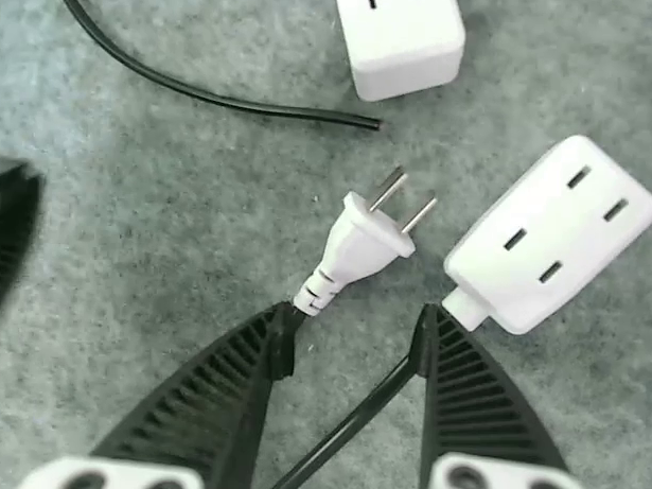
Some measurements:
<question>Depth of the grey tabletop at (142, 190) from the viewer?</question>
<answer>around 18.6 centimetres</answer>
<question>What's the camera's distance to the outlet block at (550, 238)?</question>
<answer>around 13.4 centimetres</answer>
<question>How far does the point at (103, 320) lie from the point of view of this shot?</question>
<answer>around 18.4 centimetres</answer>
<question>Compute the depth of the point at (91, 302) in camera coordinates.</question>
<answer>around 18.6 centimetres</answer>
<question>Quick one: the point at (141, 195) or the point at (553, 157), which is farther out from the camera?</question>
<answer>the point at (141, 195)</answer>
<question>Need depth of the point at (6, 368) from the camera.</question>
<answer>around 18.9 centimetres</answer>
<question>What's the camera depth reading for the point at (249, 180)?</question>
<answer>around 17.9 centimetres</answer>
